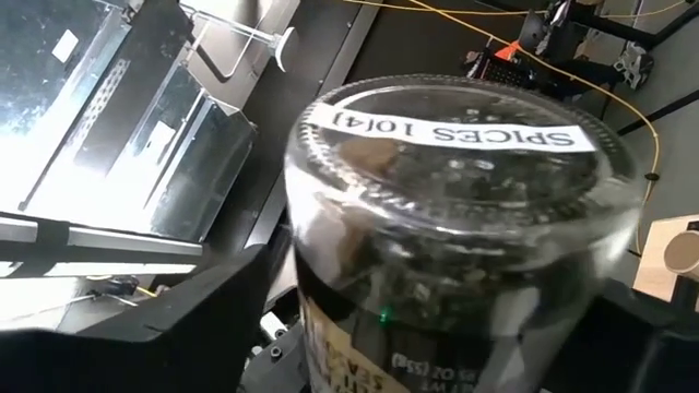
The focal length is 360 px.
> Find the distance between point 162,164 and point 531,25.
(1) 2.73 meters (2) 0.90 meters (3) 1.57 meters (4) 4.77 meters
1
> Is point 531,25 nearer the camera than point 256,237, or is it the reverse?
(1) point 256,237 (2) point 531,25
2
> Okay, point 637,128 versus point 273,112: which one's closer to the camera?
(1) point 273,112 (2) point 637,128
2
> Which one's further back, point 258,141 or point 162,164?
(1) point 258,141 (2) point 162,164
1
